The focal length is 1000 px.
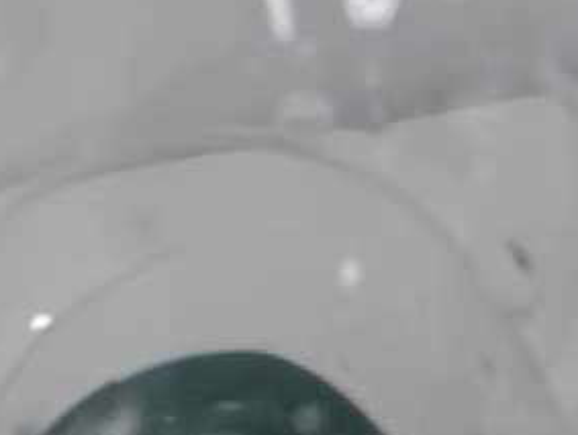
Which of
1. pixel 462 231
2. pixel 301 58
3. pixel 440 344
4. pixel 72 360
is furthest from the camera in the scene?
pixel 301 58

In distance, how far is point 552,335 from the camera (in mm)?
260

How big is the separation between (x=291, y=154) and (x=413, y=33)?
0.230 feet

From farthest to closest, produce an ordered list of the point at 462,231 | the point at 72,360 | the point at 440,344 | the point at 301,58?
the point at 301,58 → the point at 462,231 → the point at 440,344 → the point at 72,360

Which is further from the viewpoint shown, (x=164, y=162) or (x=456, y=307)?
(x=164, y=162)

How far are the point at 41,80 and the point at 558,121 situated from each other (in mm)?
186

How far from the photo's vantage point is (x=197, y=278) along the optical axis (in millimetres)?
262

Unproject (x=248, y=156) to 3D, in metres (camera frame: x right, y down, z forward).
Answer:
(-0.013, -0.020, 0.327)

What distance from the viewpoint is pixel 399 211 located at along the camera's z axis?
1.011ft

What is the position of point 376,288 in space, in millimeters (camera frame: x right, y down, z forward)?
(23, 19, 270)

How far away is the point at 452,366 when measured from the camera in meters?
0.245

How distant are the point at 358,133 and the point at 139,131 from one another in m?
0.079

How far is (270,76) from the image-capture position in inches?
13.46

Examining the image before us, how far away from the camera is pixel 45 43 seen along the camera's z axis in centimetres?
29.3

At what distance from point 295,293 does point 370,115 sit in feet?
0.399

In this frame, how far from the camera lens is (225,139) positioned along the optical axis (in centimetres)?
33.6

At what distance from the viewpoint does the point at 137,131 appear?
323 millimetres

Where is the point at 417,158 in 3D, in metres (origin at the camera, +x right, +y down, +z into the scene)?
(0.042, -0.019, 0.342)

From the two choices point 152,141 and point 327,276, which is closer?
point 327,276

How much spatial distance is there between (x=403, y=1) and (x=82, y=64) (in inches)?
4.70

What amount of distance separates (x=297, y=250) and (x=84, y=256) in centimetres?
5.9

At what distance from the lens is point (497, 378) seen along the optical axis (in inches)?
9.57

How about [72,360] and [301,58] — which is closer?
[72,360]
